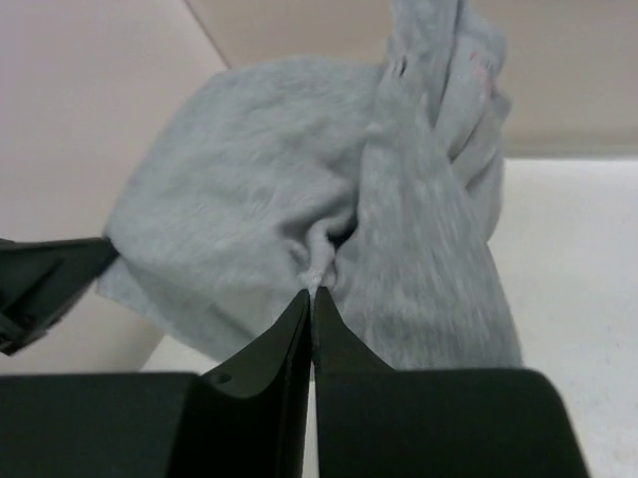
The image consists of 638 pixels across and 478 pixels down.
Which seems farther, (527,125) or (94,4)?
(94,4)

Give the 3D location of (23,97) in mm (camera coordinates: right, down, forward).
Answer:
(-460, -220, 653)

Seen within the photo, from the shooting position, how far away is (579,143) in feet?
2.010

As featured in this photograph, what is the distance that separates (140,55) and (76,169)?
246 mm

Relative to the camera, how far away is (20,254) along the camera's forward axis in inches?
11.07

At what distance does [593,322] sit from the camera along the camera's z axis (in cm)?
45.5

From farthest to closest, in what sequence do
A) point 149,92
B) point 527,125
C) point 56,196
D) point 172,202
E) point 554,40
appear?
point 149,92 > point 56,196 > point 527,125 > point 554,40 > point 172,202

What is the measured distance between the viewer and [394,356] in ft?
0.567

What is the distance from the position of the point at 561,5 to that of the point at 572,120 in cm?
17.7

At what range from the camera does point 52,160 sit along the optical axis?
2.282ft

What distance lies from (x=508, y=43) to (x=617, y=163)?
0.224 m

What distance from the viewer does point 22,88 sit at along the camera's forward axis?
65.0 centimetres

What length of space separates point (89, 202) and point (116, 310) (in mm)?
217

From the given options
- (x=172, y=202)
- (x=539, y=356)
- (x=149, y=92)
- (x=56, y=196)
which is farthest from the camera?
(x=149, y=92)

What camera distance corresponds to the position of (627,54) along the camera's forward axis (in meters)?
0.497

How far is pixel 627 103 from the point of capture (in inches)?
21.46

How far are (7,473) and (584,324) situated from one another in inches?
21.31

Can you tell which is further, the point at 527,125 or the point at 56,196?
the point at 56,196

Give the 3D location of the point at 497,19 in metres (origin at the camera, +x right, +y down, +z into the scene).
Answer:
(0.234, -0.288, 0.539)

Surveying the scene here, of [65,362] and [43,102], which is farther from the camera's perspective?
[65,362]

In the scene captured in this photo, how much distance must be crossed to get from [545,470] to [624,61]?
646mm

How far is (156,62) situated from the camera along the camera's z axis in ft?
2.653

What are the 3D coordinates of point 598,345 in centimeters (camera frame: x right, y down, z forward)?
(30.3, 11.5, 43.9)
